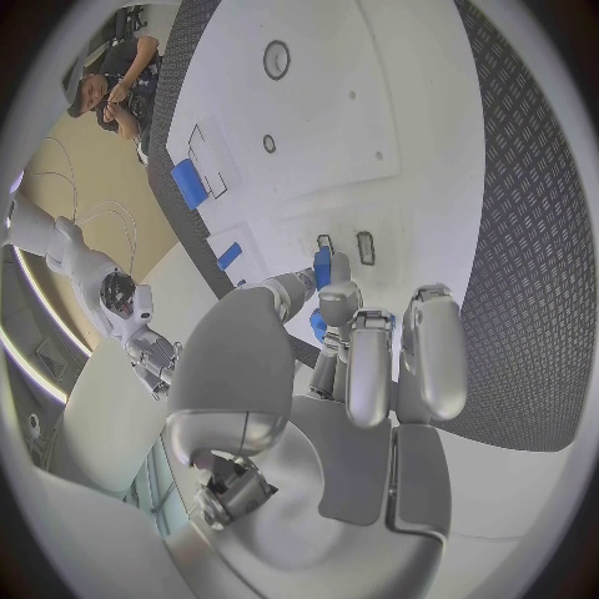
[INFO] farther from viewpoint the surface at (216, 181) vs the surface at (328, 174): the surface at (216, 181)
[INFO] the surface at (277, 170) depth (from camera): 12 cm
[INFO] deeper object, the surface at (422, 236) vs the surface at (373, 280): the surface at (373, 280)
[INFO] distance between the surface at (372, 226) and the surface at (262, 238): 14 cm
